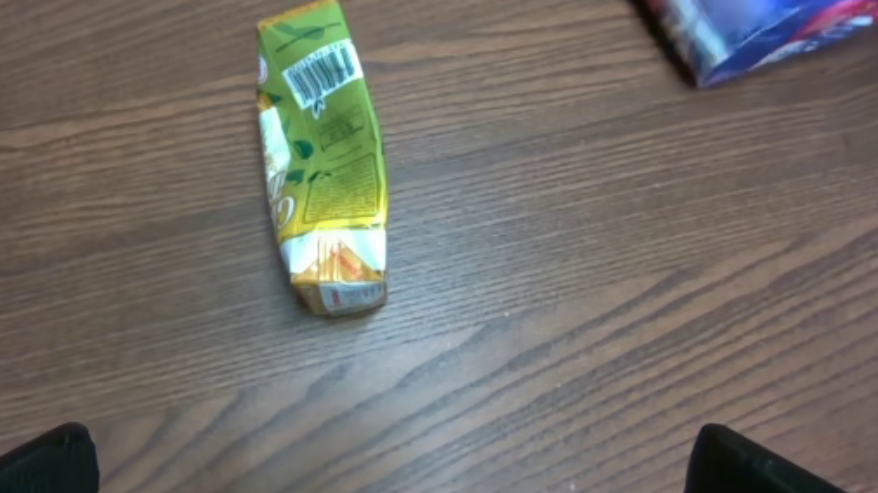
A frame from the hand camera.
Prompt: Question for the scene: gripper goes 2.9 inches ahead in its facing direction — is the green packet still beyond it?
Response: Yes.

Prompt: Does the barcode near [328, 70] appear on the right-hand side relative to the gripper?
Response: No.

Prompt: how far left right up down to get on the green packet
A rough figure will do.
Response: Left 1 inch, up 1 inch.

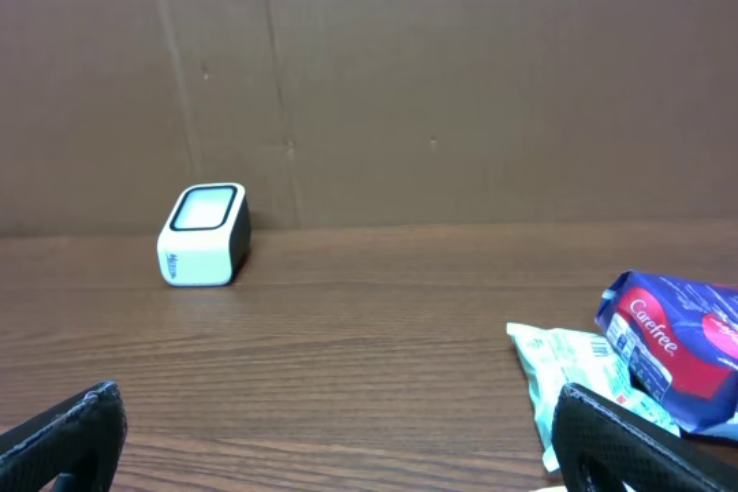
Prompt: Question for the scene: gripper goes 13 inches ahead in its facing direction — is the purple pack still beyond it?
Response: No.

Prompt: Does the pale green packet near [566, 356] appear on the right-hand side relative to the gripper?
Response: Yes.

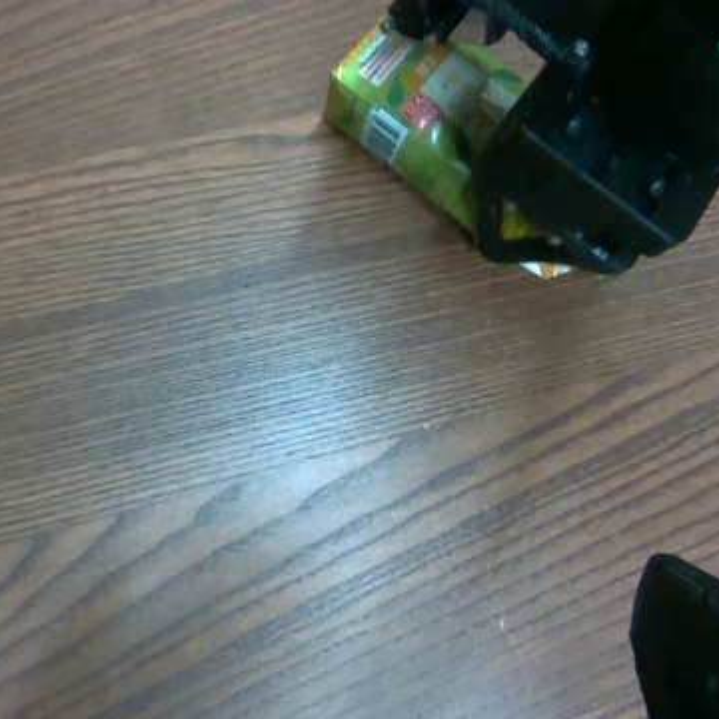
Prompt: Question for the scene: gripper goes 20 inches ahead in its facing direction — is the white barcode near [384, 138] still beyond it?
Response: No.

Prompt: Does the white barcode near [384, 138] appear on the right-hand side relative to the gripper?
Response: Yes.

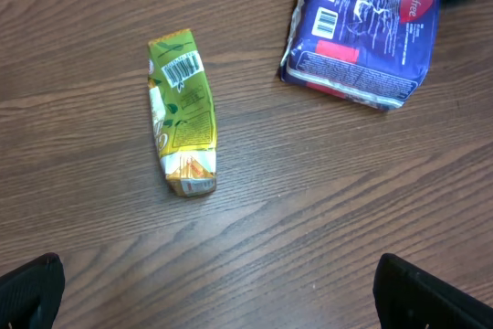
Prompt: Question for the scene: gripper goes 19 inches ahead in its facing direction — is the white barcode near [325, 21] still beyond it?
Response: No.

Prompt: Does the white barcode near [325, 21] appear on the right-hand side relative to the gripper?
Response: Yes.

